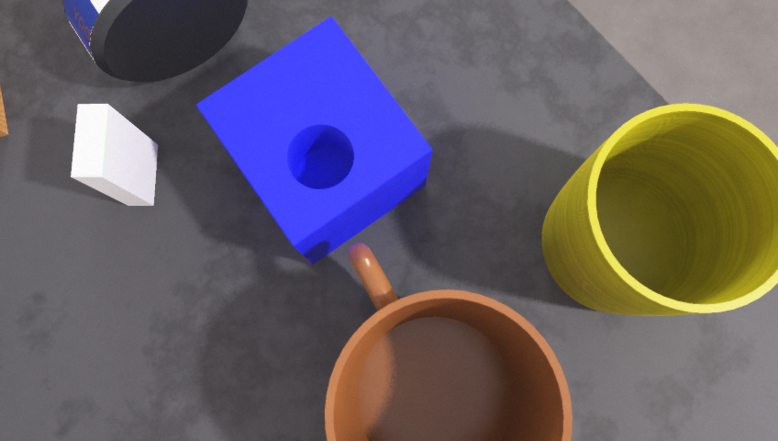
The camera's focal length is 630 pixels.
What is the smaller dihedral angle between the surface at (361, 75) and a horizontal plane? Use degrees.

0

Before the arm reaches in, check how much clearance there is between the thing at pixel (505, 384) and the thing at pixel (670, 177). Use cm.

4

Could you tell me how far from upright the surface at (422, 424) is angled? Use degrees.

90

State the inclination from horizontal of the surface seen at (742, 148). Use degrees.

90

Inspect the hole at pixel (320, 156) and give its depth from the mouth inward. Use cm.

3

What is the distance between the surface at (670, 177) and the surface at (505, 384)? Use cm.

13

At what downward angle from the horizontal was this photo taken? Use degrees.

79

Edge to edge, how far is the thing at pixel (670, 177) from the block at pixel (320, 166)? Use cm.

6

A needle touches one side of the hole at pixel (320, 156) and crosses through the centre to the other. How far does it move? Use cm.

3

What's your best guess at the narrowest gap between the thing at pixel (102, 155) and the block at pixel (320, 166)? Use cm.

4

